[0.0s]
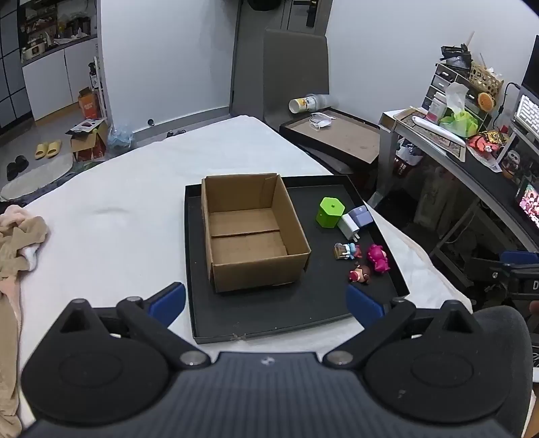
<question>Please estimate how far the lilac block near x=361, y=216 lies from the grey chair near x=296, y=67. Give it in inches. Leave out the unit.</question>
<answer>29.8</answer>
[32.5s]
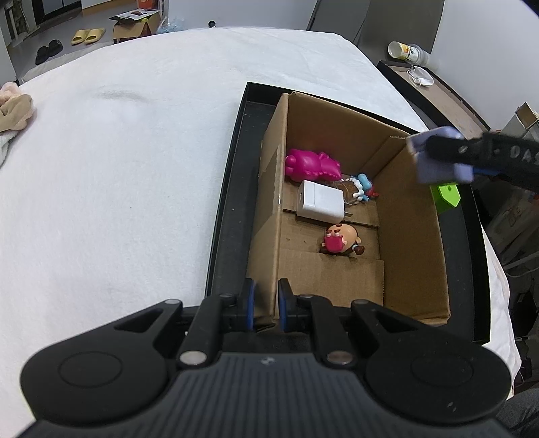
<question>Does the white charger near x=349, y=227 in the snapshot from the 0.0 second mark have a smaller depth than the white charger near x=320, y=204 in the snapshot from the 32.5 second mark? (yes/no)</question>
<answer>no</answer>
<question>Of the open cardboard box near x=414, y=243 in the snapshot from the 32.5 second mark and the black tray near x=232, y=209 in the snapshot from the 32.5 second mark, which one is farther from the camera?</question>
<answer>black tray</answer>
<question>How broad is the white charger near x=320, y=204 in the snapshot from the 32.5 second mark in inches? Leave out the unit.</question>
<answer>1.9</answer>
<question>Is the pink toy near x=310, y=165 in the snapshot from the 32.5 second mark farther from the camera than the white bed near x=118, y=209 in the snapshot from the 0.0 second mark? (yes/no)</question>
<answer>no</answer>
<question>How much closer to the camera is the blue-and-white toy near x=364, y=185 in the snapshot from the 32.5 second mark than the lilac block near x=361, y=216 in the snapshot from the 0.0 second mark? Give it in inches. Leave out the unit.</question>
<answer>10.1</answer>
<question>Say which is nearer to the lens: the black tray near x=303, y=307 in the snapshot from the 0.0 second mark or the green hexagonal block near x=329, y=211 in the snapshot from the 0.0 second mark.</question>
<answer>black tray</answer>
